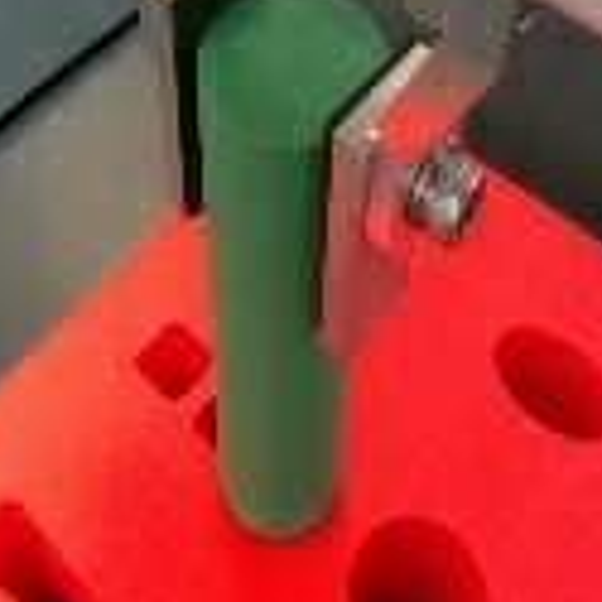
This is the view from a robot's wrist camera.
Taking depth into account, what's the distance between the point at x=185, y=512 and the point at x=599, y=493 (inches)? 4.3in.
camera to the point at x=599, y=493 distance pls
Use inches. 8.0in.
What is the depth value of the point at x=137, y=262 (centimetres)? 23.9cm.
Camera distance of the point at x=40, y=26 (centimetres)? 35.8cm.
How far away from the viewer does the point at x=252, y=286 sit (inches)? 5.3in.
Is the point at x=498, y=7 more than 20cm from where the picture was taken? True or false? False.
